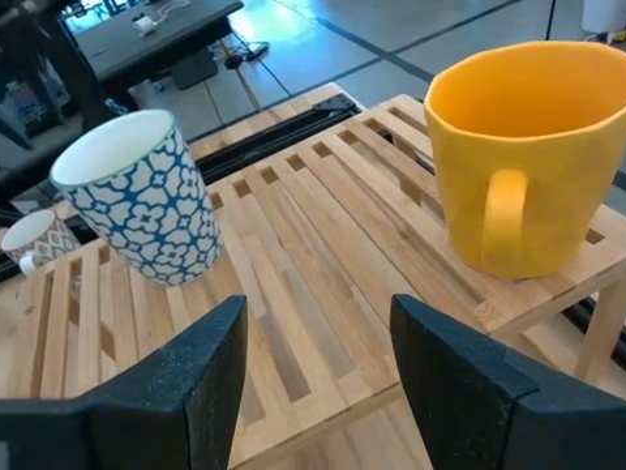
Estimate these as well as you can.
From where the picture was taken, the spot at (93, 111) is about 57.1 cm away.
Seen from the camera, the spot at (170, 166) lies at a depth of 24.9 cm.
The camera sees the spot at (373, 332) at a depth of 24.2 cm.
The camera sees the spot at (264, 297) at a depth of 28.0 cm.
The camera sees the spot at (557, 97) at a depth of 22.0 cm.
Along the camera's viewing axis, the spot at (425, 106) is 20.4 cm out.
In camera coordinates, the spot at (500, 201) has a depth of 18.0 cm.
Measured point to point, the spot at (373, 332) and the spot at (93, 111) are 52.7 cm apart.
